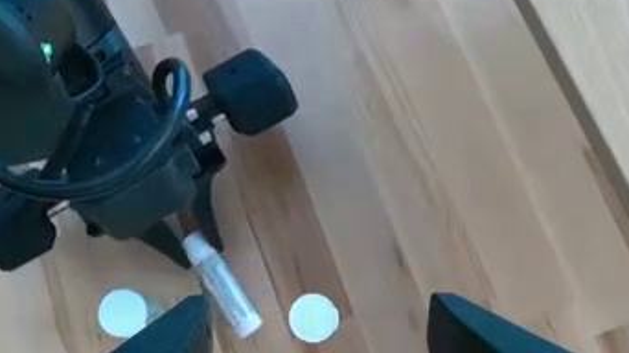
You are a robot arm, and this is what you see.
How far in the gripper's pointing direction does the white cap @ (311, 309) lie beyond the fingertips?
Approx. 0.191 meters.
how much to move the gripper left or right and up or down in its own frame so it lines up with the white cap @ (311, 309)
0.010 meters right, 0.105 meters down.
